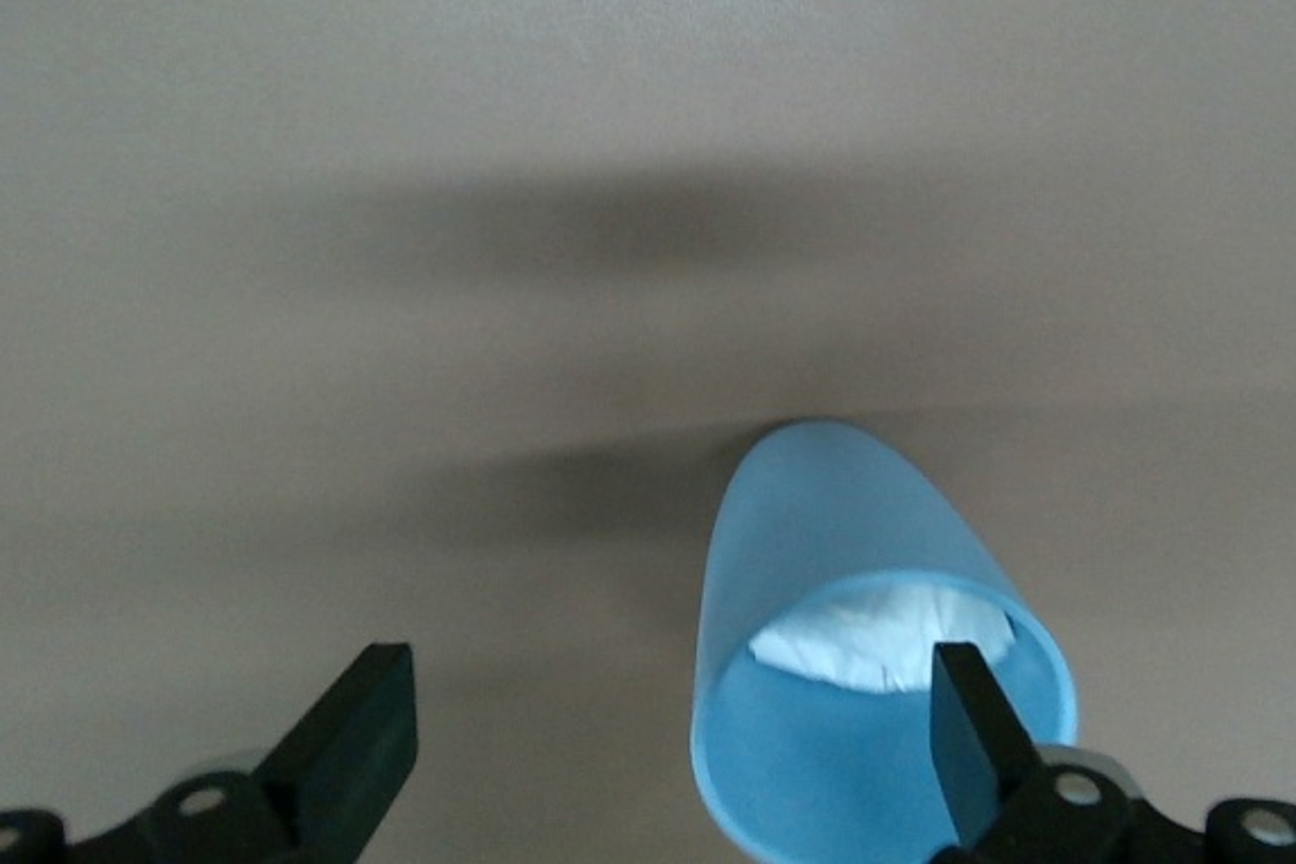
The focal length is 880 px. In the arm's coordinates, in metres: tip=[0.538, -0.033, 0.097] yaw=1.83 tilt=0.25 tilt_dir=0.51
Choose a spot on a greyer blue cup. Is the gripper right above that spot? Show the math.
Greyer blue cup: pixel (810, 772)
Going straight down, the gripper lands at: (673, 422)
Offset right in the picture ≈ 0.031 m
Offset up in the picture ≈ -0.062 m
Picture right, in the arm's axes = (cos(yaw), sin(yaw)) = (cos(1.83), sin(1.83)) = (-0.256, 0.967)
Picture up, in the arm's axes = (-sin(yaw), cos(yaw)) = (-0.967, -0.256)
Move = offset right × picture right + offset up × picture up = 0.031 × (-0.256, 0.967) + (-0.062) × (-0.967, -0.256) = (0.052, 0.046) m
New position = tip + move = (0.538, -0.033) + (0.052, 0.046) = (0.590, 0.013) m
Length of the move = √(0.052² + 0.046²) = 0.069 m
Lined up (within 0.02 m)? 0.069 ≥ 0.02, so no
